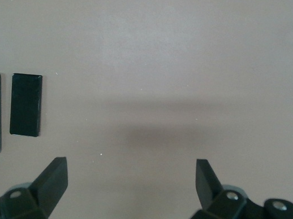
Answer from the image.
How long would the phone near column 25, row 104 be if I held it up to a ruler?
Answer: About 0.155 meters
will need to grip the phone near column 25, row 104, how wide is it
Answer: About 0.076 meters
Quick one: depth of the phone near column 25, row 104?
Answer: About 0.543 meters
